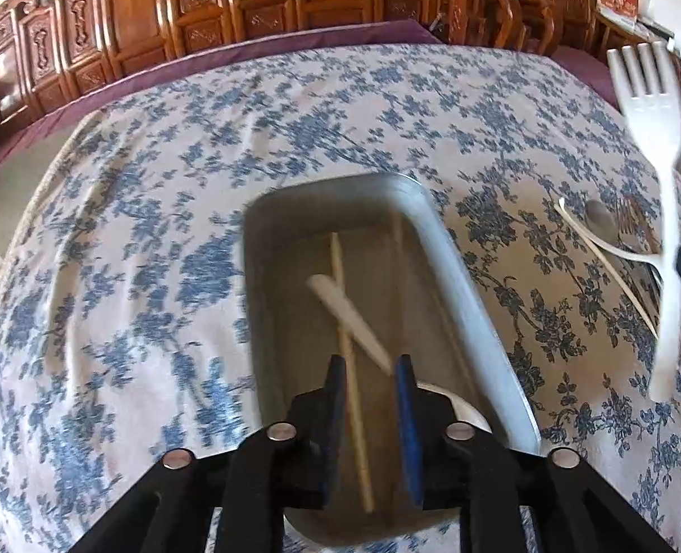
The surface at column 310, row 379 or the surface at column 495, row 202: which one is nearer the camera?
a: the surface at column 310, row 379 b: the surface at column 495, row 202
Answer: a
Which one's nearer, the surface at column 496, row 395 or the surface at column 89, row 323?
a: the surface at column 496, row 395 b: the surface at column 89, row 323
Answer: a
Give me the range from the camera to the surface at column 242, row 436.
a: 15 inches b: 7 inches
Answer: b
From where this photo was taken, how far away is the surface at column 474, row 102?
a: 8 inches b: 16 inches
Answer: b
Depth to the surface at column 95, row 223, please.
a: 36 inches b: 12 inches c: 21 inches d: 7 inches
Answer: b
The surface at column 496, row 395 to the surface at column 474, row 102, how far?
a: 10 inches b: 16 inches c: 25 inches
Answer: b
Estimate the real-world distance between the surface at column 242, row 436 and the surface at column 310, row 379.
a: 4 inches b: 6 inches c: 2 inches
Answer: c
